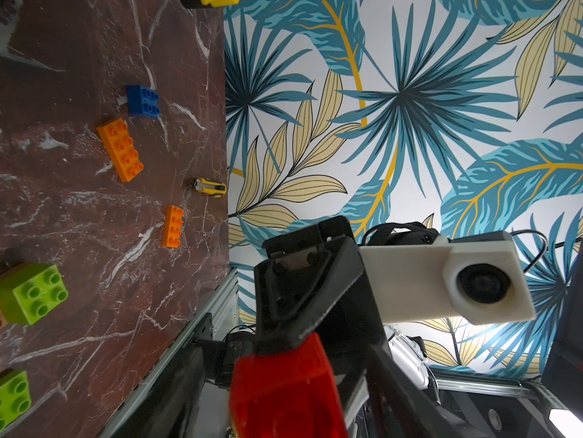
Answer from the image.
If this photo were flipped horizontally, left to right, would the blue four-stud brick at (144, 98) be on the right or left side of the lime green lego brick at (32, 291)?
Left
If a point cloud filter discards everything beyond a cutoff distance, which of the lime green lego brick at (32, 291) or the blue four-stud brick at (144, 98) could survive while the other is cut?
The lime green lego brick
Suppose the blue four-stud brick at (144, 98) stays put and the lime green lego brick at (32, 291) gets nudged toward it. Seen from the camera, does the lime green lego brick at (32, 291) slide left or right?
Right
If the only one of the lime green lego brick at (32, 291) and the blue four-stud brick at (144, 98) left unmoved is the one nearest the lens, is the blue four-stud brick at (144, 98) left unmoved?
No
